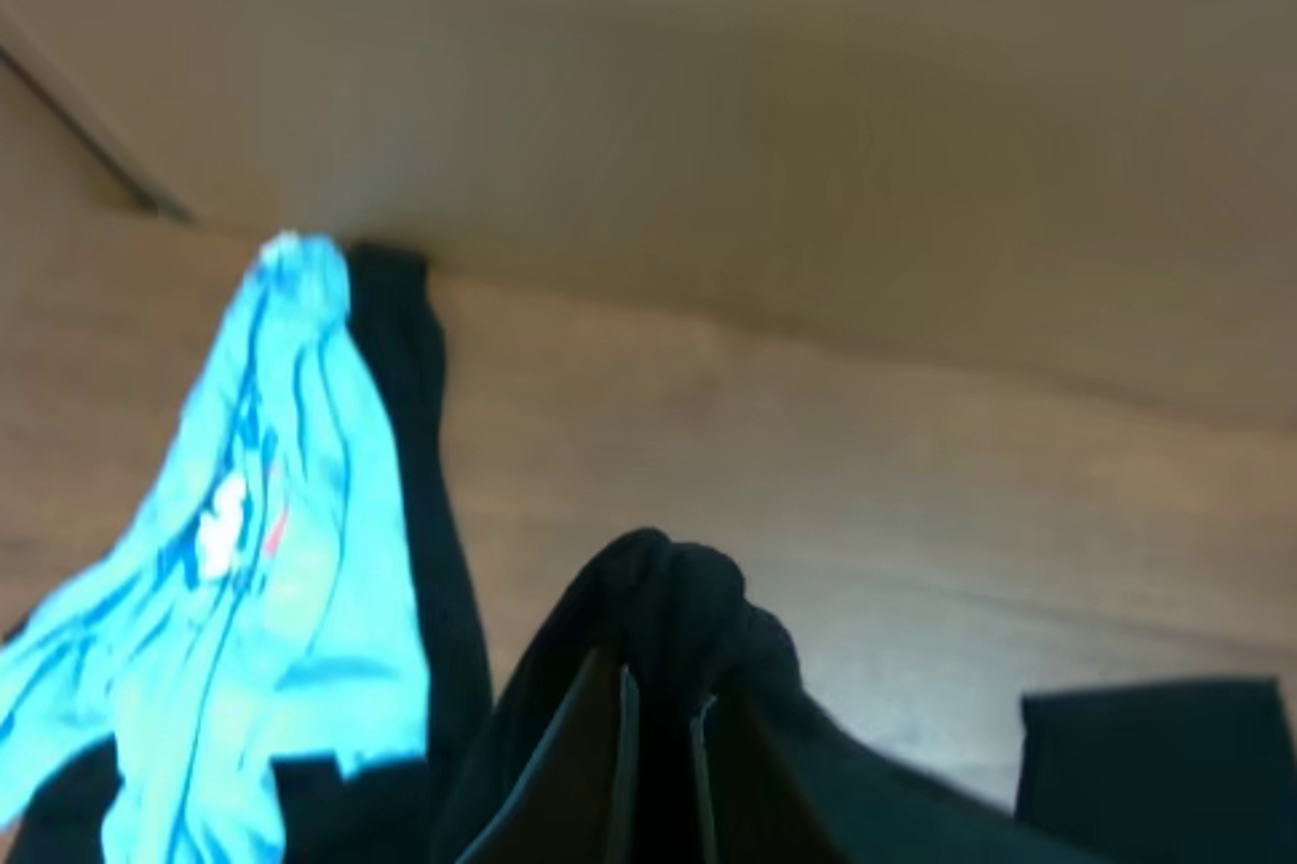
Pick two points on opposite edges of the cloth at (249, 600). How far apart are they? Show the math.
Actual size ~ 21.3 cm
Opposite edges: (136, 513), (426, 737)
Size in the image = sqrt((426 - 136)**2 + (737 - 513)**2) = 366 px
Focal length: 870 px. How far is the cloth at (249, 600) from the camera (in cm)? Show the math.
Depth = focal length * actual size / size in the image = 870 * 21.3 / 366 = 50.6 cm
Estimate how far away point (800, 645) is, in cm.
52.4
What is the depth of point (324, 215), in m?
0.61
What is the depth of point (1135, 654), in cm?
52.6
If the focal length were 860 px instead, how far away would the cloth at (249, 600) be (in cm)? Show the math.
Depth = focal length * actual size / size in the image = 860 * 21.3 / 366 = 50.0 cm
